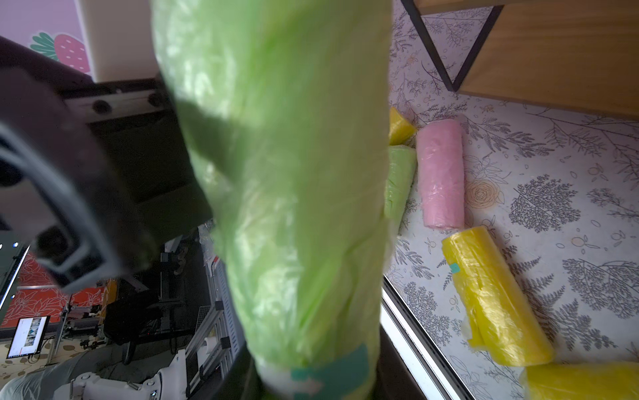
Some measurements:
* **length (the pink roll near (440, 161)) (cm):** 14.5
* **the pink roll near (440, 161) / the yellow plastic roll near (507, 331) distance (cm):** 19.1
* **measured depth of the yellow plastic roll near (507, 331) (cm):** 22.9
